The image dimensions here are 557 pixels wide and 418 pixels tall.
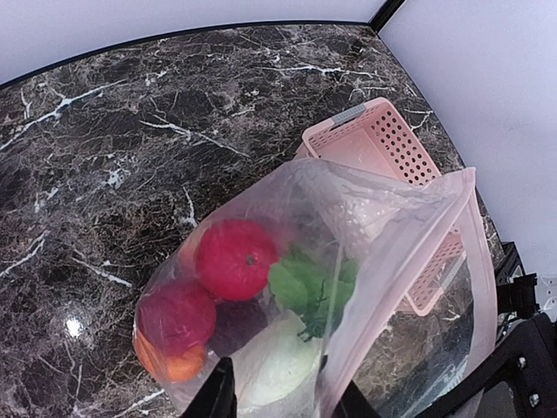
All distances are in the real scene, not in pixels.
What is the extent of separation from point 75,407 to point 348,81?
712 millimetres

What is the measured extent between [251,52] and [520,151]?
0.65 meters

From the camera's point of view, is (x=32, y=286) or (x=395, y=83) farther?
(x=395, y=83)

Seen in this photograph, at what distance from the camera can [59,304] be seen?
0.938 feet

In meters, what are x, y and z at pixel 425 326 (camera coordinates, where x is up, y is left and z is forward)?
(-0.199, -0.265, 0.442)

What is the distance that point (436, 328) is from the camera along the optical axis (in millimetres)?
447

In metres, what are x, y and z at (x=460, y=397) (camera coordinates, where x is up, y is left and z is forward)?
(-0.095, -0.096, 0.109)

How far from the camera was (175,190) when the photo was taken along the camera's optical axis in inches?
14.94

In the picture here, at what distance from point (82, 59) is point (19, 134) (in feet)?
0.54

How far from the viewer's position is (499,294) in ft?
1.58

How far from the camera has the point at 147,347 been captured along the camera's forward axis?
0.23 metres

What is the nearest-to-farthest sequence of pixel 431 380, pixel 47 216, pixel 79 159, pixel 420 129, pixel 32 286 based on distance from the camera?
pixel 32 286 → pixel 47 216 → pixel 79 159 → pixel 431 380 → pixel 420 129

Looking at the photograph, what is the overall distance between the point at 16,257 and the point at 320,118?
51.4cm

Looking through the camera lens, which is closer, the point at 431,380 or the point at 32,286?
the point at 32,286

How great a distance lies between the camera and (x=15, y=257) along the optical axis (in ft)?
0.92

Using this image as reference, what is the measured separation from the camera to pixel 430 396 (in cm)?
40.2

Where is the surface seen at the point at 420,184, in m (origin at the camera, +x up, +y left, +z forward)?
(0.046, -0.263, 0.480)

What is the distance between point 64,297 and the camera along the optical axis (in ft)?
0.95

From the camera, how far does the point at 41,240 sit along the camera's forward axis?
11.77 inches

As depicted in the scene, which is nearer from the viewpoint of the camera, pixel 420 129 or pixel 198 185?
pixel 198 185

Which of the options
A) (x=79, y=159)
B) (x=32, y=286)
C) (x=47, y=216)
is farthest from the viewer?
(x=79, y=159)

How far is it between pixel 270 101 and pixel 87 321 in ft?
1.39

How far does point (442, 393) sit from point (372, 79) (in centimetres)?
65.5
